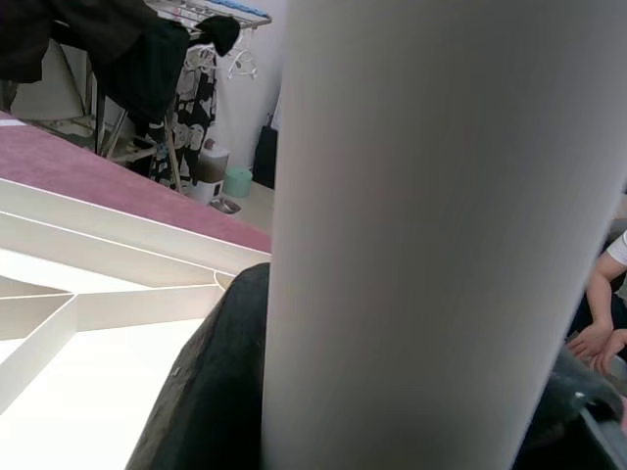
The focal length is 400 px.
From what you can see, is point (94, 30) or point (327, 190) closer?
point (327, 190)

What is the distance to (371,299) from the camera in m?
0.066

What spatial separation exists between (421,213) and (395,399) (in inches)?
1.28

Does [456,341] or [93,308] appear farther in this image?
[93,308]

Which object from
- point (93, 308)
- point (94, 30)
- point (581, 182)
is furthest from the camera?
point (94, 30)

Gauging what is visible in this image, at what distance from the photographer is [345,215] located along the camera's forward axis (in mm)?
64

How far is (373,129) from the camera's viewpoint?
61 mm

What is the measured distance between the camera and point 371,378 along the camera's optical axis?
6.8 cm

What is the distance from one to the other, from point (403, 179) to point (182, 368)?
0.045 meters

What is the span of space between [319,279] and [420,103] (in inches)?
1.25

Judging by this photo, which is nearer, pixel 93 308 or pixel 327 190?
pixel 327 190

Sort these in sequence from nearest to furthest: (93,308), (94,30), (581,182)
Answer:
(581,182) → (93,308) → (94,30)

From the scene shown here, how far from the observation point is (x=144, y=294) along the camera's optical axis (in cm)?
31.0

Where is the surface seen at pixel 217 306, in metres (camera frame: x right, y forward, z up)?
(-0.018, 0.075, -0.014)

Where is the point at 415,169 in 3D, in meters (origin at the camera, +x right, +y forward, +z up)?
(0.016, 0.061, 0.009)

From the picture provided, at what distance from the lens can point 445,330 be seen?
66 millimetres

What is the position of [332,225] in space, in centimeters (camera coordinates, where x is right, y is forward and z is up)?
(0.3, 6.5, 0.1)

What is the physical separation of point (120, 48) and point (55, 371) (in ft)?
2.778

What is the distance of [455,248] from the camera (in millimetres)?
63

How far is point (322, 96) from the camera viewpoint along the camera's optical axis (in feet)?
0.205

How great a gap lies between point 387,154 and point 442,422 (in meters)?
0.047

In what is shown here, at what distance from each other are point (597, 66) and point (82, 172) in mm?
587

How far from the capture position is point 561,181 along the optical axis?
0.060 meters
